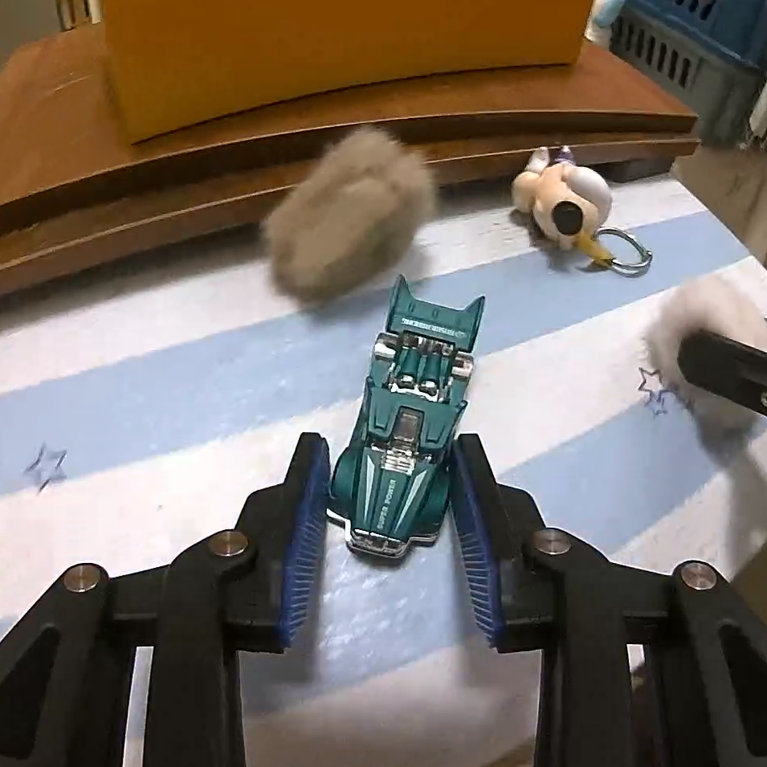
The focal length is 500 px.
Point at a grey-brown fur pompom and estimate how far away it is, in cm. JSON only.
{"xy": [347, 224], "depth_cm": 13.9}
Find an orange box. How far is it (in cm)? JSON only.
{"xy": [339, 27], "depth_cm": 15.8}
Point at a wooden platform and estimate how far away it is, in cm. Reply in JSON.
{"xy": [10, 180], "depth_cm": 13.7}
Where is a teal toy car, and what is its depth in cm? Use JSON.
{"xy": [410, 429], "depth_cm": 11.0}
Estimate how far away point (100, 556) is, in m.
0.10
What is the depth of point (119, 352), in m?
0.14
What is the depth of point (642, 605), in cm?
6.4
